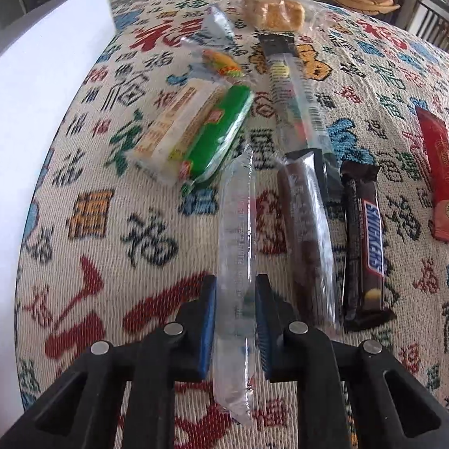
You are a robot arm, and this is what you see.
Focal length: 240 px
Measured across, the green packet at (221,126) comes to 2.2 centimeters.
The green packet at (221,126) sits 14.5 centimeters from the camera.
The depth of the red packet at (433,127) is 15.8 centimeters.
